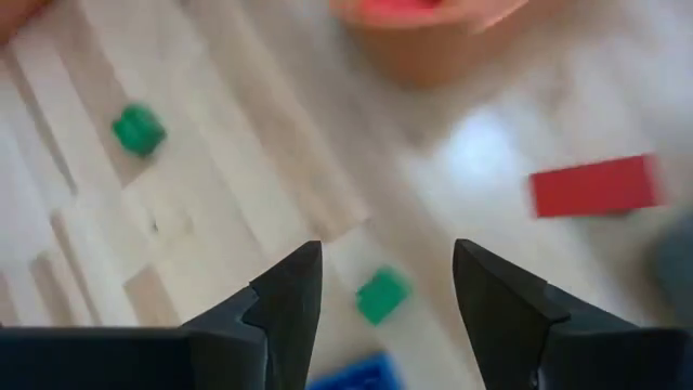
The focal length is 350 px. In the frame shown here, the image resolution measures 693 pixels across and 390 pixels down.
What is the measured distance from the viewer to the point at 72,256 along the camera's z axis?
31.5 cm

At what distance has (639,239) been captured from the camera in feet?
0.694

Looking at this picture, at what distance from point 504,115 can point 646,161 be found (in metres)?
0.084

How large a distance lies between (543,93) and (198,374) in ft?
0.839

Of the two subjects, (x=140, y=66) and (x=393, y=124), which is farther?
(x=140, y=66)

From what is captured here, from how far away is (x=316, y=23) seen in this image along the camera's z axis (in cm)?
27.2

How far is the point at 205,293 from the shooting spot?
280 mm

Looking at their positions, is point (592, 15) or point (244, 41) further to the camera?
point (244, 41)

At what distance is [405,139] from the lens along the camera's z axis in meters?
0.250

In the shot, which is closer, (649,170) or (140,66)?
(649,170)

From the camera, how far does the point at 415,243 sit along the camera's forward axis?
244 mm

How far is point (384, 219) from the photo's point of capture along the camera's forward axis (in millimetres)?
250

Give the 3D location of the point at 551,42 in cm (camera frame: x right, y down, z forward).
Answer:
(13.5, -10.4, 23.1)

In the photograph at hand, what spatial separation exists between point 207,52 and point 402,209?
0.211 m

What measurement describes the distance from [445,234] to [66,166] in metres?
0.346

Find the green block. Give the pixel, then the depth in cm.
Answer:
(381, 295), 23.1 cm

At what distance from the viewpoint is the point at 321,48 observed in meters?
0.270

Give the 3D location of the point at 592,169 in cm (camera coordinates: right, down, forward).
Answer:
(15.0, -1.8, 21.4)
